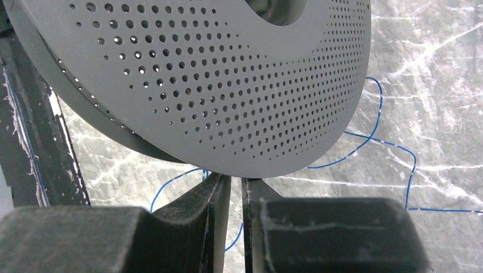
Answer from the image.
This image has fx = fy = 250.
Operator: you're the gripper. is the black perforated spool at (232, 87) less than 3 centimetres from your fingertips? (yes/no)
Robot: No
